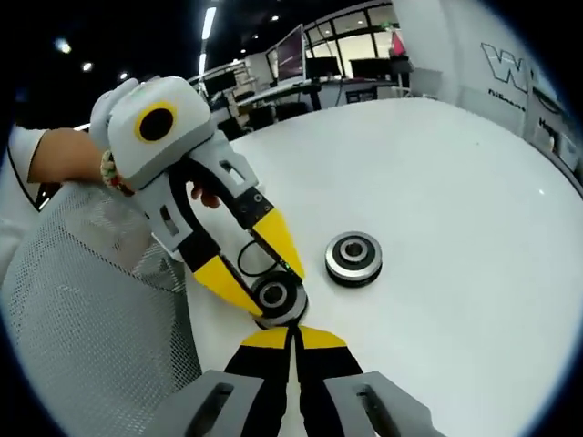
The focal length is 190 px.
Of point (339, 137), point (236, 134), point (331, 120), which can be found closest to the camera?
point (339, 137)

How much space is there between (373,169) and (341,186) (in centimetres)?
5.9

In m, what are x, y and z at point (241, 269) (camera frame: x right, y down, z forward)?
(-0.048, 0.035, 0.170)

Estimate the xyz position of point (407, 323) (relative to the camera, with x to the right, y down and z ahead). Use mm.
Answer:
(77, 63, 103)

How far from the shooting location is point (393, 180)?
0.687 feet

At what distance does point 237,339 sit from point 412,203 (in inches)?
8.20

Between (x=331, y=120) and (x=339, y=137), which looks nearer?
(x=339, y=137)

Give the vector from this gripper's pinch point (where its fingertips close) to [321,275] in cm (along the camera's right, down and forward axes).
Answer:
(1.7, -2.7, 2.2)

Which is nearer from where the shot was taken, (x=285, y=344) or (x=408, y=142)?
(x=285, y=344)

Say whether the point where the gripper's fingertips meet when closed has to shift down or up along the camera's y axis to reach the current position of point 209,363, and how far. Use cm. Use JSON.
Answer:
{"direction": "down", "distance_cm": 4.0}

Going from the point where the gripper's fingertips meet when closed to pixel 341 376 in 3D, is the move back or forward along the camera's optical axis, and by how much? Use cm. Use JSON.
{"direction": "back", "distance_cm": 7.0}

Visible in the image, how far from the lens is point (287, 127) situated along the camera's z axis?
46.9 cm

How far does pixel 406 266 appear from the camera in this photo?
13.2 centimetres

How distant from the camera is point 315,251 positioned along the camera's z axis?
165 millimetres

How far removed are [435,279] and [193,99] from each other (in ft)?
0.704

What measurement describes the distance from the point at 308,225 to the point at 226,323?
4.64 inches

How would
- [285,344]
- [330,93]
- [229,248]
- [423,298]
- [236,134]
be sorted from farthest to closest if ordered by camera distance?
[236,134] → [330,93] → [229,248] → [423,298] → [285,344]

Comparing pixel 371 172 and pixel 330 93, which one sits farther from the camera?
pixel 330 93

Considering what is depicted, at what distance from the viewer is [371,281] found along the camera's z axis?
4.95 inches

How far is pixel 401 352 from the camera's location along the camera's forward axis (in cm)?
9.1

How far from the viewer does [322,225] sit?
0.606 ft

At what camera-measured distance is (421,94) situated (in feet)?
4.323

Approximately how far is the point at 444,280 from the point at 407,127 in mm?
380

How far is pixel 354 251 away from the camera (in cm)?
13.7

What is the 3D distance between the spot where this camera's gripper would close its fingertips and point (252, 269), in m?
0.065

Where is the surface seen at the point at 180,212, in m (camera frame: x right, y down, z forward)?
(-0.077, -0.012, 0.114)

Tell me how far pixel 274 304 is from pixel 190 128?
129 mm
